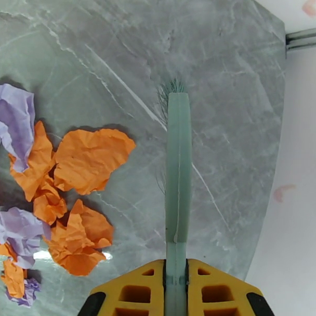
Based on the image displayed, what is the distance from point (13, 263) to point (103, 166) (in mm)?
166

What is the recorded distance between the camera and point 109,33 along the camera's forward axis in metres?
0.218

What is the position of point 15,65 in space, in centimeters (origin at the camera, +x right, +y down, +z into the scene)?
(-15.8, -10.0, 18.0)

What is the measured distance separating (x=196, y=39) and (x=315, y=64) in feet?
0.963

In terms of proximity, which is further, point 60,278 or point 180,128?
point 60,278

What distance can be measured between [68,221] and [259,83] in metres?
0.344

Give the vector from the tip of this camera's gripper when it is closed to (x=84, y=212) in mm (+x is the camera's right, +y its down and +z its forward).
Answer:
(-90, 10, 138)

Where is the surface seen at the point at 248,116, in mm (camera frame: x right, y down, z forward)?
(140, -66, 319)

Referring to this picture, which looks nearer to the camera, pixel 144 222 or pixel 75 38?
pixel 75 38

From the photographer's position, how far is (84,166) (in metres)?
0.222

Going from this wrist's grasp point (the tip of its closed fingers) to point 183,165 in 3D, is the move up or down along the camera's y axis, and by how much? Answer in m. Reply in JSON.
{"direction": "up", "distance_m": 0.046}

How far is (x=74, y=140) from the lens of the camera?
21.9cm

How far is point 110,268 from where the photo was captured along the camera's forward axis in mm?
260

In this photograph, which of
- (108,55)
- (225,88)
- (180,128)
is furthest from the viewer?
(225,88)

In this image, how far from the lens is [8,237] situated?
0.597 feet

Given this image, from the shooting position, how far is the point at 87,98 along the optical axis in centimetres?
22.2

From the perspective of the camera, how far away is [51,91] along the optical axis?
0.671 feet

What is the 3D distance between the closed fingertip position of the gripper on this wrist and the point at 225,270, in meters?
0.325

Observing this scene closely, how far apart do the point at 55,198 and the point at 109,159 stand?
0.074 metres

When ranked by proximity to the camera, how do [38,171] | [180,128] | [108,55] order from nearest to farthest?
[180,128], [38,171], [108,55]

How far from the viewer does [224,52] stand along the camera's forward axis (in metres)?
0.285

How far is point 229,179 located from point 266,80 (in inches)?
7.30

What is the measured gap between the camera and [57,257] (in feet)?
0.705

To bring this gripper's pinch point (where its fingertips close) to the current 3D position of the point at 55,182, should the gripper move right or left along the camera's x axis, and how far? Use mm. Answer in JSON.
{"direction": "left", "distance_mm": 117}

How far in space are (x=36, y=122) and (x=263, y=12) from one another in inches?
16.69

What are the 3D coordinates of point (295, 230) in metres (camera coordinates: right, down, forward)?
(0.282, 0.151, 0.367)

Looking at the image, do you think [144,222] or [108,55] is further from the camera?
[144,222]
